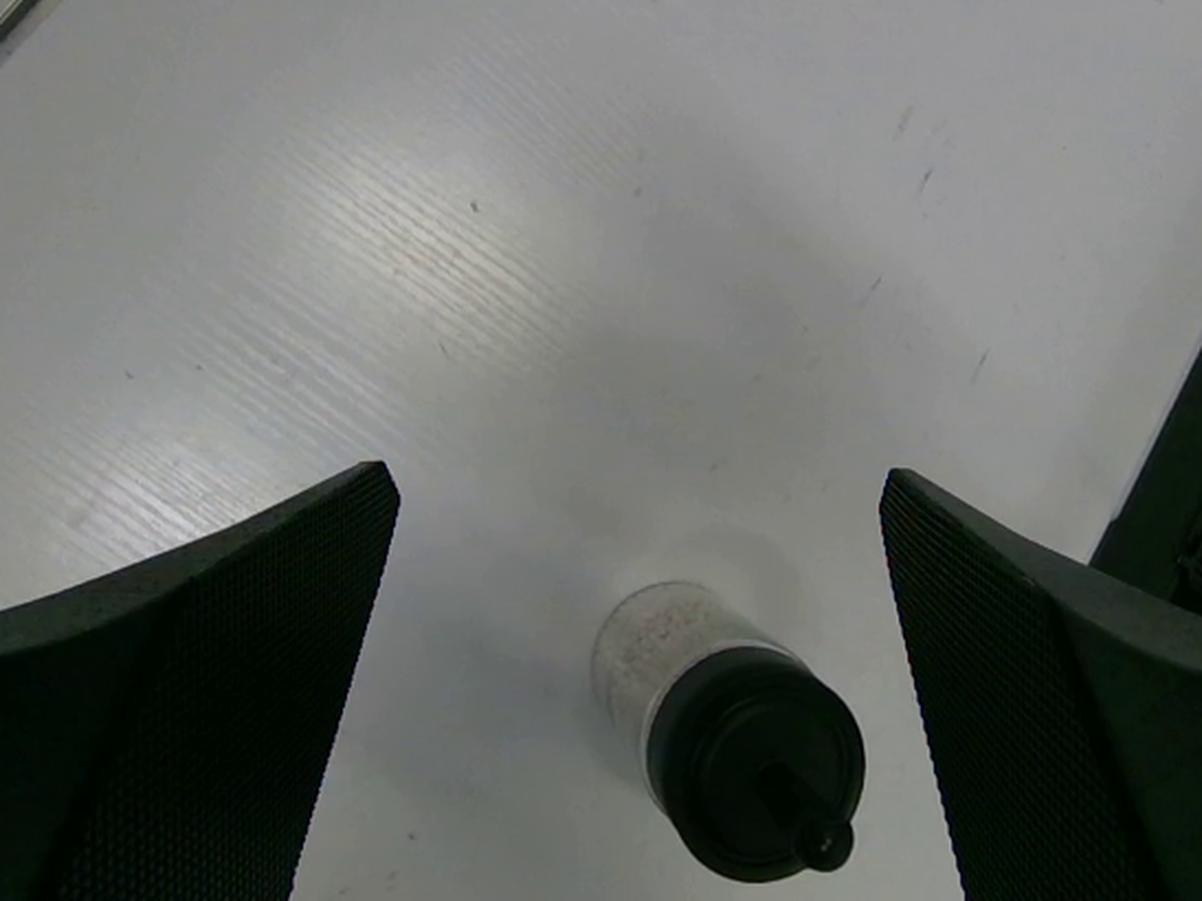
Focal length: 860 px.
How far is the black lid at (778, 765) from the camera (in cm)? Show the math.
True size ≈ 6.2 cm
Edge pixels: (649, 765), (862, 765)
Apparent size = 862 - 649 = 213 px
Depth = focal length * true size / apparent size = 860 * 6.2 / 213 = 25.0 cm
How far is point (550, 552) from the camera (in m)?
0.336
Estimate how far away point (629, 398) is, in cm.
34.4
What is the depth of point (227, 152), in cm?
30.6
